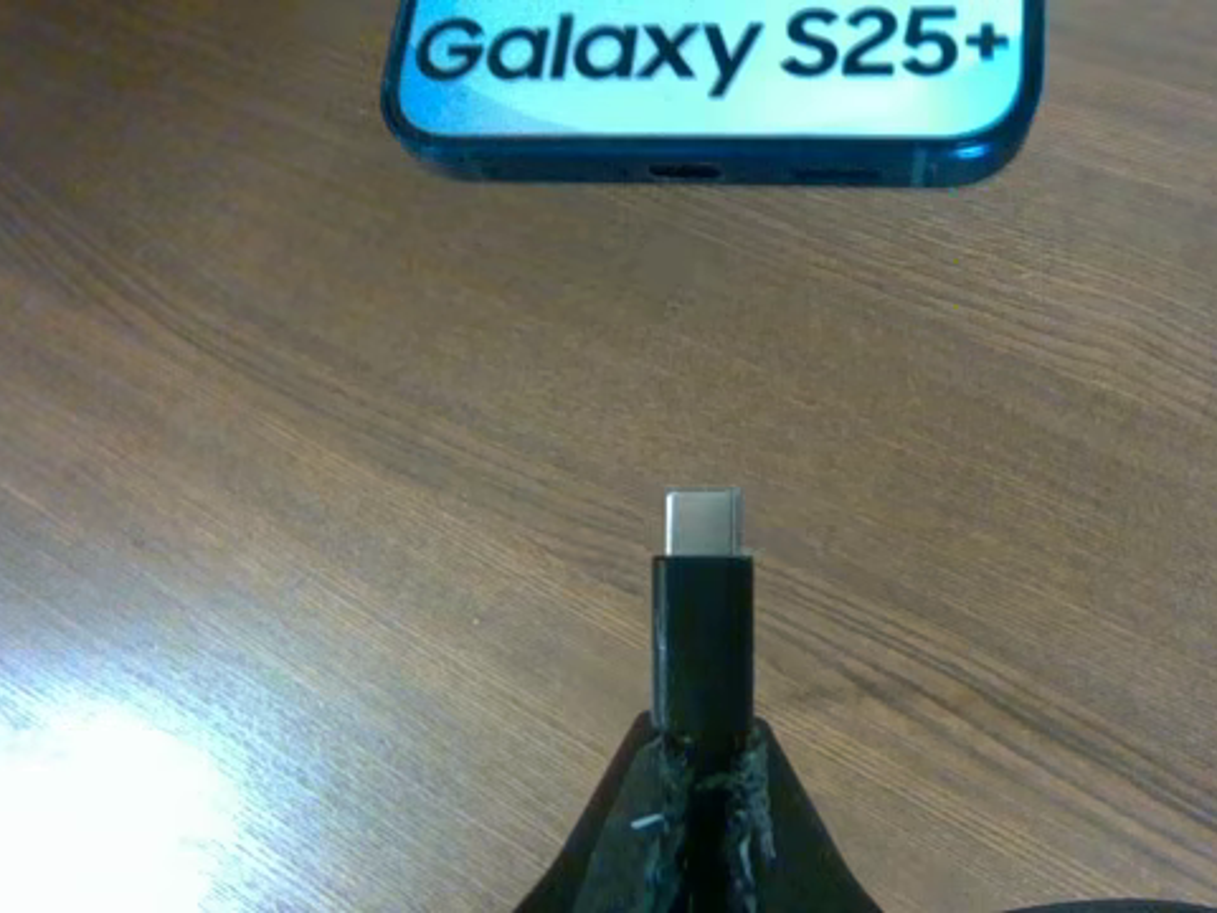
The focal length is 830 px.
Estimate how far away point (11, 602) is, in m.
0.40
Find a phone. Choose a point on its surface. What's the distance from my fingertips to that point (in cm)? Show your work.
Where the fingertips would meet: pixel (716, 757), depth ≈ 9.5 cm
Phone: pixel (541, 90), depth ≈ 9.5 cm
Ahead = object depth - fingertip depth = 9.5 - 9.5 = 0.0 cm
Right of the fingertips ≈ -2.0 cm
Down from the fingertips ≈ -7.7 cm
Straight-line distance = √(ahead² + right² + down²) = √(0.0² + (-2.0)² + (-7.7)²) = 8.0 cm
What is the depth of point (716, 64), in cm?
9.2
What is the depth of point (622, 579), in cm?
35.6
